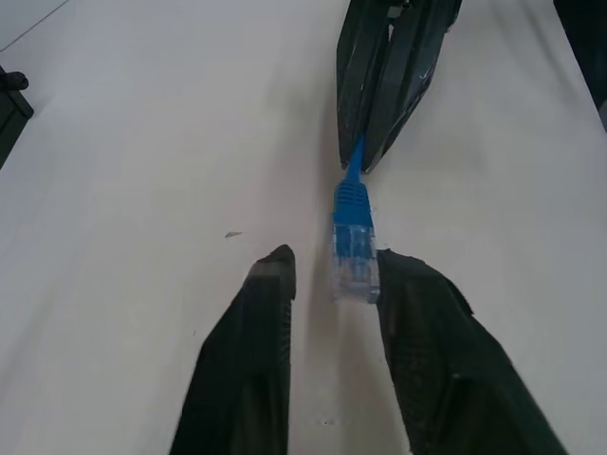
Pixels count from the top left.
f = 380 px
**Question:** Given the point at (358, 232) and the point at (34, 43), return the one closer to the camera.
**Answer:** point at (358, 232)

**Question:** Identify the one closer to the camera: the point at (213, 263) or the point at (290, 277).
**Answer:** point at (290, 277)

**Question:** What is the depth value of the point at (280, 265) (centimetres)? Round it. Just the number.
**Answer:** 9

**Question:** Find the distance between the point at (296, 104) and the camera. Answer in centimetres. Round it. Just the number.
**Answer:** 20

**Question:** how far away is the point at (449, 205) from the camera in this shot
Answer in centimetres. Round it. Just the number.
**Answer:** 16

